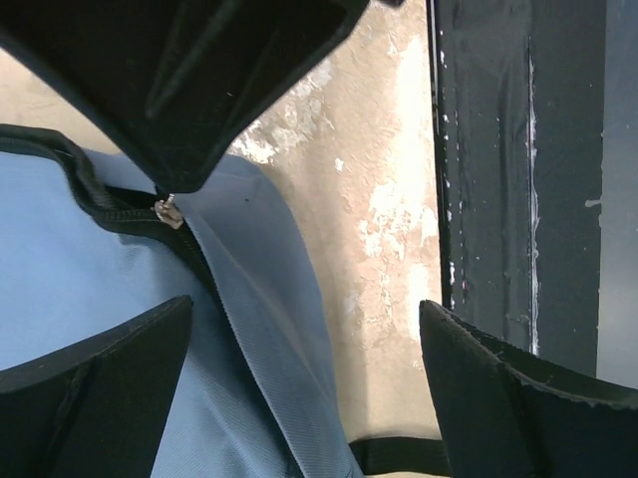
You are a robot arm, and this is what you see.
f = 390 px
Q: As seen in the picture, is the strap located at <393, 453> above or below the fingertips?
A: below
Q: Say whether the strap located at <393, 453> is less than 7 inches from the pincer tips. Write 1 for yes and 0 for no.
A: 0
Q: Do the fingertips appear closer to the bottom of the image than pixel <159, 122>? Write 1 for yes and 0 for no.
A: 1
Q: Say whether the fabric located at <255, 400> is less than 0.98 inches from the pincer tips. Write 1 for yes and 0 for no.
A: 0
